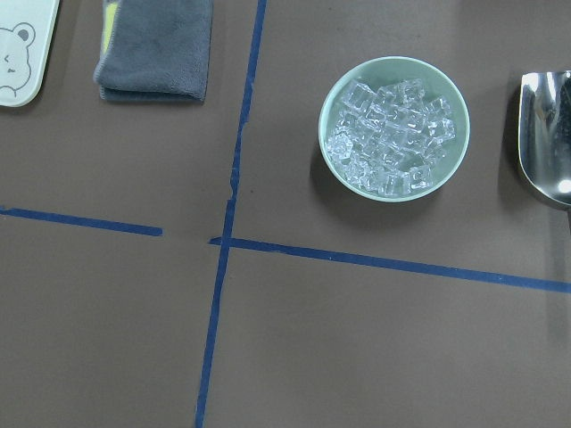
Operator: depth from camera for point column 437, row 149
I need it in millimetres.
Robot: 385 millimetres
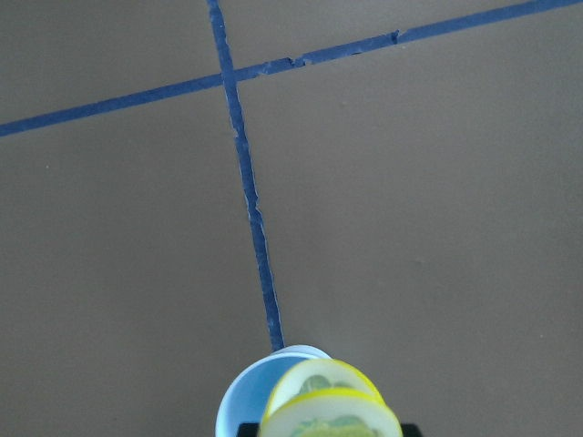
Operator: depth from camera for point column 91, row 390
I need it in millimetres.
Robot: 302 millimetres
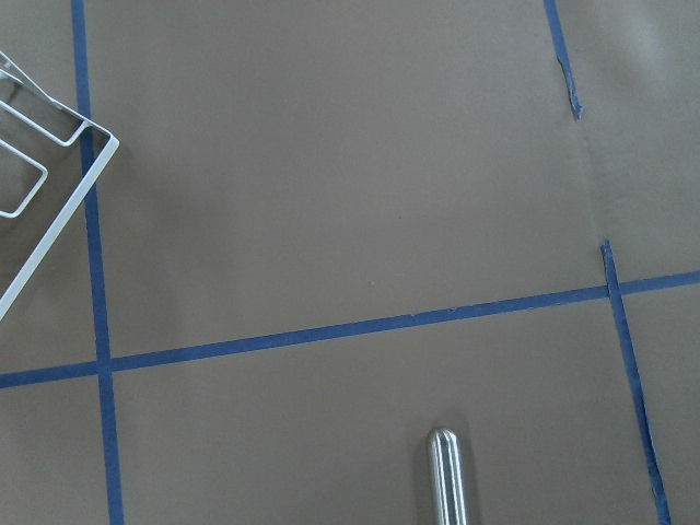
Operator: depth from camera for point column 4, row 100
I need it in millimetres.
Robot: 399 millimetres
